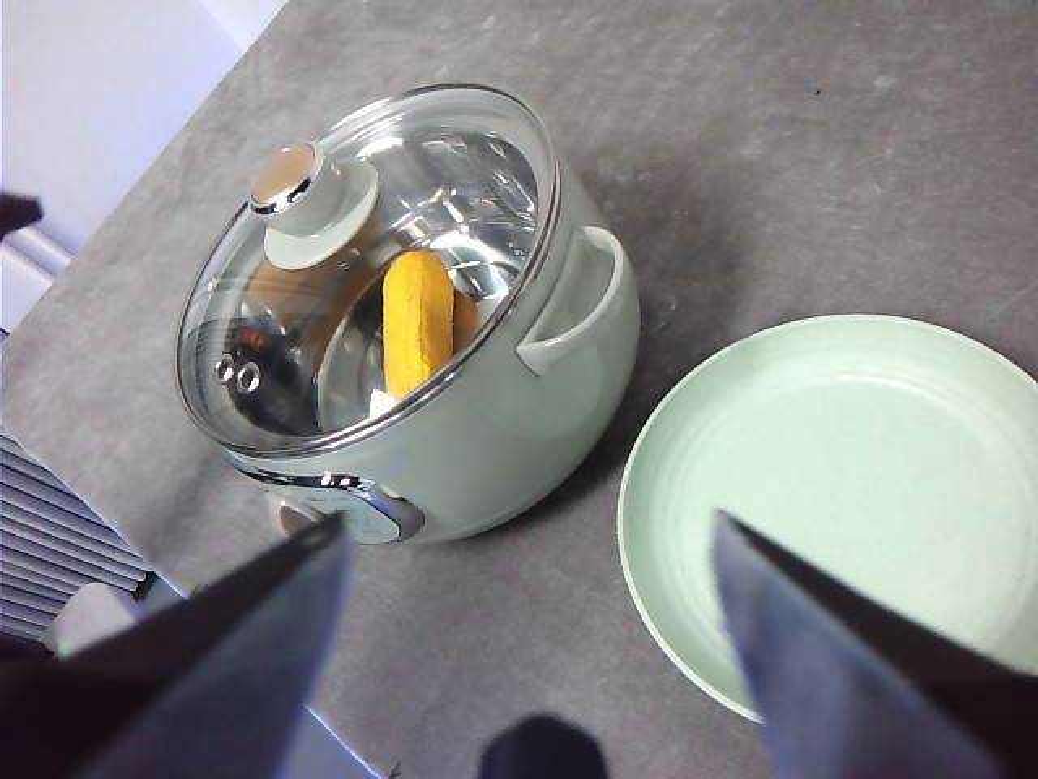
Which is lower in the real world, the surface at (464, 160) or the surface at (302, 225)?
the surface at (464, 160)
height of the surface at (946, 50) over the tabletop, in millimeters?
0 millimetres
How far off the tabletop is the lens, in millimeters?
356 millimetres
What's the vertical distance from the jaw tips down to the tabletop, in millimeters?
243 millimetres
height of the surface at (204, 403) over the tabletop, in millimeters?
135 millimetres
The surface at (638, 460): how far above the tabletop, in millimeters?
23 millimetres
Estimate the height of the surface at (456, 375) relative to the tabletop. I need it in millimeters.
134 millimetres
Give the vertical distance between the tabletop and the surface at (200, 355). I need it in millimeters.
135 millimetres
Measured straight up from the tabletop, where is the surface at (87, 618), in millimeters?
0 millimetres
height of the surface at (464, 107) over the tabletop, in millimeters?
130 millimetres
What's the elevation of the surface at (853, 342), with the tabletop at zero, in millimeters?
18 millimetres
